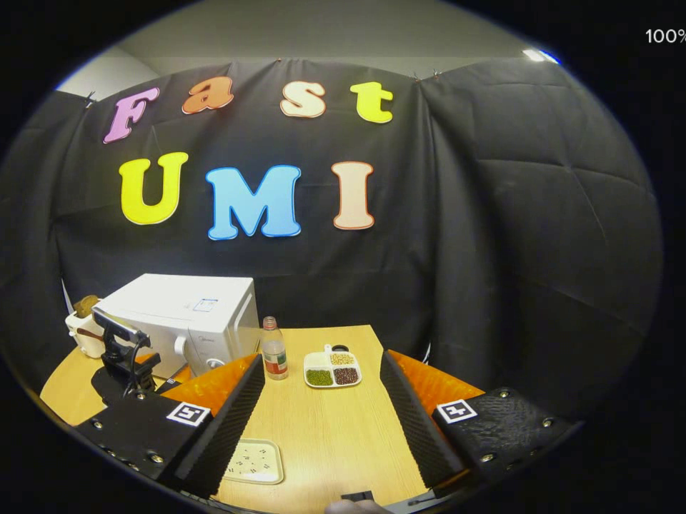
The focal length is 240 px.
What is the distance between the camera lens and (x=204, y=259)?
2.462ft

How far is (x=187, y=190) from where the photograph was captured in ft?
2.203

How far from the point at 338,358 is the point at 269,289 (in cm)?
41.2

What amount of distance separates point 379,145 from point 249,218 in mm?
612

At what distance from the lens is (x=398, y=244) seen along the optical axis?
3.039 ft

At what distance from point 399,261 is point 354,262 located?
0.194 metres

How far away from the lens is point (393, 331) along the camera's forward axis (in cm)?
99.1

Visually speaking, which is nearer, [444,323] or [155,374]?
[155,374]

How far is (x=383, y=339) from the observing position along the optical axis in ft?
3.253

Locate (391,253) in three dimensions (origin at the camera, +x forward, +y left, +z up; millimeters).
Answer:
(931, -202, 15)

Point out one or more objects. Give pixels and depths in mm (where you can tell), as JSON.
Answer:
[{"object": "pale patterned plate", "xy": [254, 461]}, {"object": "microwave", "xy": [187, 321], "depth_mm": 367}]

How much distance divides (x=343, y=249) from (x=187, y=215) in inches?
24.35

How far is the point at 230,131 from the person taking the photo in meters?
0.668

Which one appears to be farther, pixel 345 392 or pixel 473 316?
pixel 473 316

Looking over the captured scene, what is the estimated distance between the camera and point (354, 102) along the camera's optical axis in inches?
30.26

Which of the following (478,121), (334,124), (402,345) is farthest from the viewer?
(402,345)

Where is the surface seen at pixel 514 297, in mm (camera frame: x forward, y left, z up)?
(564, -545, -137)

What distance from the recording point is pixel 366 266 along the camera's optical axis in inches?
36.23
